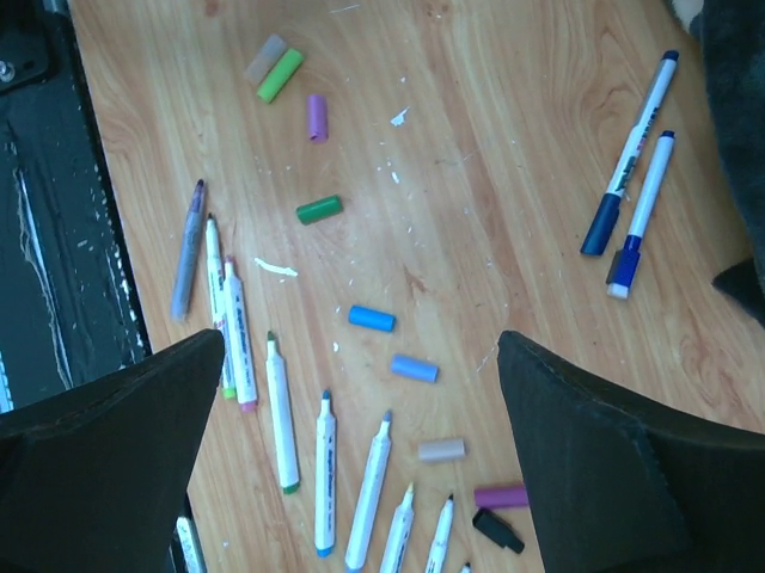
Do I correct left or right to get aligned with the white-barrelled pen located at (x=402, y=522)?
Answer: right
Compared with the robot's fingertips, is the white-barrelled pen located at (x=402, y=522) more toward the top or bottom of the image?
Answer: bottom
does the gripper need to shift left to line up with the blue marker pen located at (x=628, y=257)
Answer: no
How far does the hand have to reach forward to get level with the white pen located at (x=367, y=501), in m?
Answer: 0.007 m
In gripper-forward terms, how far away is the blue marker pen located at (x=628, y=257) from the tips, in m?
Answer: 0.119 m
